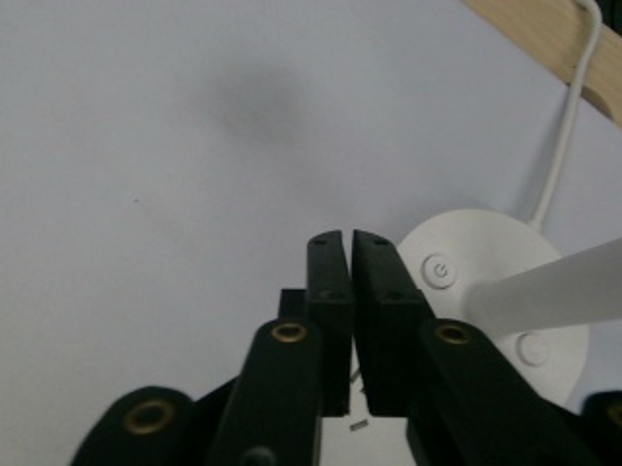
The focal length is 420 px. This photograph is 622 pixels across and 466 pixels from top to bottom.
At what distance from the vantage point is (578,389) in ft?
0.71

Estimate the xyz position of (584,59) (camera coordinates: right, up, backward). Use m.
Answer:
(0.185, 0.118, -0.288)

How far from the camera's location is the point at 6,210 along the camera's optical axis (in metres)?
0.21

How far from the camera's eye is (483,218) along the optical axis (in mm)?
211

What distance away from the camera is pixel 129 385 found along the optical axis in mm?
194

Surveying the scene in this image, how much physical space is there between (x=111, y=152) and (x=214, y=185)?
0.06 metres

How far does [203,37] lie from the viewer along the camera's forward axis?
256 millimetres

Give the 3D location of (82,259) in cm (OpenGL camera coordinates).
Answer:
(-11.4, -1.3, -20.8)

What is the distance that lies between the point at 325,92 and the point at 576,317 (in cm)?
17.8

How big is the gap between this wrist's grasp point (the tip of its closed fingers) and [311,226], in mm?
115

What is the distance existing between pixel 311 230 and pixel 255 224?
0.03 meters

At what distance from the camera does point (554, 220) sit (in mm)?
245

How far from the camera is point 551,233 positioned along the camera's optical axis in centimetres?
24.2

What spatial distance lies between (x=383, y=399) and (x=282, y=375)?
1.04 inches

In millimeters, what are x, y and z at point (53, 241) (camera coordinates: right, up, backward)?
(-130, -4, -209)

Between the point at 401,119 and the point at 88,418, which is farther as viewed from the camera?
the point at 401,119

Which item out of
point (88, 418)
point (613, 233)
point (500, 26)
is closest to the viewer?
point (88, 418)

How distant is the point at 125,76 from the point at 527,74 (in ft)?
0.82

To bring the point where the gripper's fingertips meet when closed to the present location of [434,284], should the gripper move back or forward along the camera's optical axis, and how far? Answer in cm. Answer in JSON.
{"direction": "forward", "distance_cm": 8.1}

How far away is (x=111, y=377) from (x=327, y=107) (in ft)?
0.60

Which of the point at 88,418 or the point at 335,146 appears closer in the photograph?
the point at 88,418

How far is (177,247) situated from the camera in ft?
0.71

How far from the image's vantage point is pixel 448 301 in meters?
0.19

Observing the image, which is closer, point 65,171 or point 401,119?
point 65,171

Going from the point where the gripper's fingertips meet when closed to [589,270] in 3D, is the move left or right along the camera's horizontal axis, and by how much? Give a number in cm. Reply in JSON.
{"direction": "right", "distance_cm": 8.0}

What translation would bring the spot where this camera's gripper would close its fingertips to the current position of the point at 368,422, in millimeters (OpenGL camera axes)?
(17, -71, -61)

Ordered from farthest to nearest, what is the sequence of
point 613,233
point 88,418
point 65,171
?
1. point 613,233
2. point 65,171
3. point 88,418
